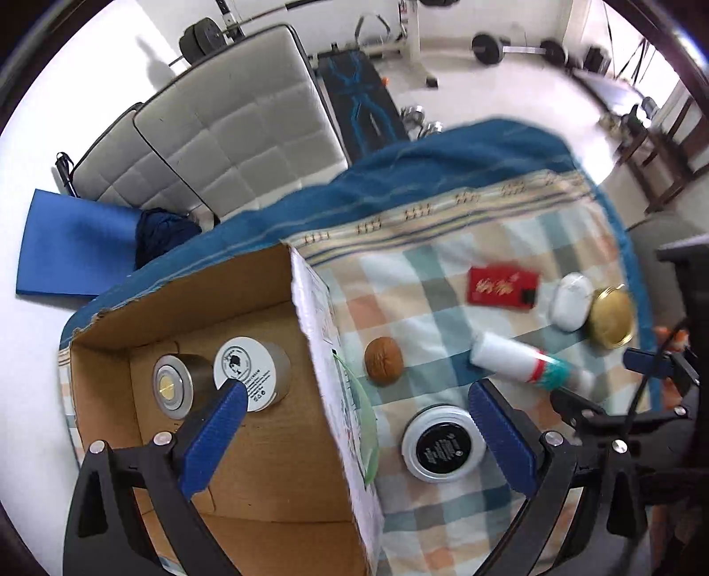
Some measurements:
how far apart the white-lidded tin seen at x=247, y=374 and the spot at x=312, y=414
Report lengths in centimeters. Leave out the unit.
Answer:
6.8
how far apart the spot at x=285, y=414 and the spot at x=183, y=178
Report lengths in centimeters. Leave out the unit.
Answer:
60.9
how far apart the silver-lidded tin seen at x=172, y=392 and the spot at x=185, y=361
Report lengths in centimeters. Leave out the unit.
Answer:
3.5
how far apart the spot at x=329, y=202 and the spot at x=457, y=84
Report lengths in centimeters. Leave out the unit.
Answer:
160.9
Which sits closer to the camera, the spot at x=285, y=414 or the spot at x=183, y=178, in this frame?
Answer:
spot at x=285, y=414
